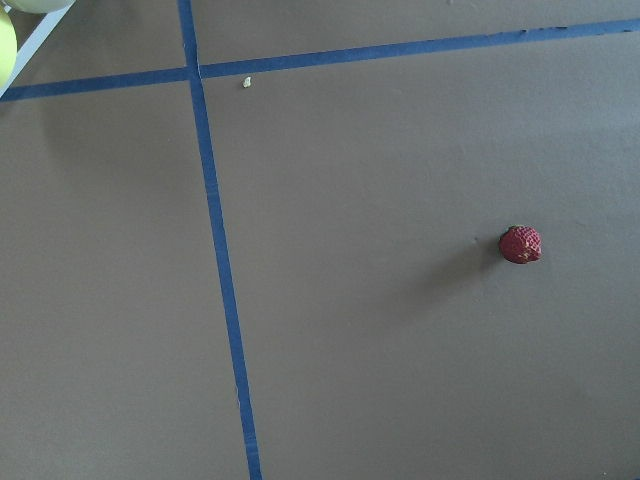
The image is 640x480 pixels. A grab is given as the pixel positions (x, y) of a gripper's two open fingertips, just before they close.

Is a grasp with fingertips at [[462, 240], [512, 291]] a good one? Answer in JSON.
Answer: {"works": false, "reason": "misses"}

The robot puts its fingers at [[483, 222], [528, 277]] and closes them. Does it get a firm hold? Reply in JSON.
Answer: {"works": true}

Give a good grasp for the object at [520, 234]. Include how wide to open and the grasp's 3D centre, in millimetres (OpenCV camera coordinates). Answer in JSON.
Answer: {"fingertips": [[507, 274], [519, 212]], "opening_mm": 51, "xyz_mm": [156, 1, 377]}

